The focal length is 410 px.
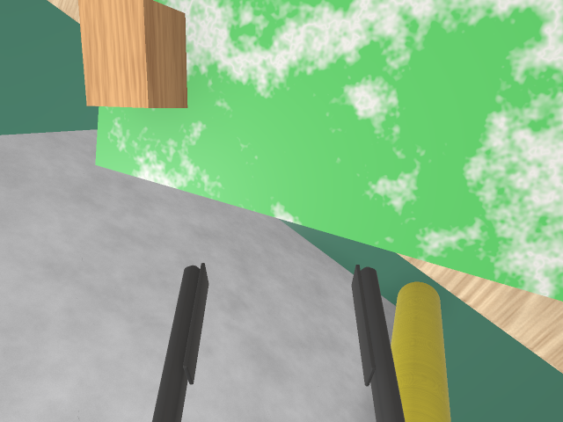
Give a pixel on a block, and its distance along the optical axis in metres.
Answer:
(134,54), 0.201 metres

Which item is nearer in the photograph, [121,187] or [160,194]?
[121,187]

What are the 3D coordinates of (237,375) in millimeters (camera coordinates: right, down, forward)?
(-55, 204, 513)

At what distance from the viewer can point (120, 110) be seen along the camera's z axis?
0.835ft

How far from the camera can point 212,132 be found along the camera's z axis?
0.238 metres

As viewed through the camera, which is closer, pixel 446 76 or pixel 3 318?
pixel 446 76

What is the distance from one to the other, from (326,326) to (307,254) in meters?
0.218

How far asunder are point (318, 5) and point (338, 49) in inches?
0.92

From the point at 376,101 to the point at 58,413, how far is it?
0.373 metres

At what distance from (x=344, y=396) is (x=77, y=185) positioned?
51.5 cm

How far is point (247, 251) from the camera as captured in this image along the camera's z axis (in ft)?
2.535

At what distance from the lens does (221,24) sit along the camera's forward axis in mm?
223

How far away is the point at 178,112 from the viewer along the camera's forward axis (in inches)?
9.55

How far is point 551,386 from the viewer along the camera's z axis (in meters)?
0.865

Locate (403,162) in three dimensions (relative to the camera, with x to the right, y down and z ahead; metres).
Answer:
(0.061, -0.025, 0.209)

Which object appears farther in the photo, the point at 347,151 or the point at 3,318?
the point at 3,318

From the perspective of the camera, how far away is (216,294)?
62.0 cm

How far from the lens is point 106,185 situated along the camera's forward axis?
69.8 cm
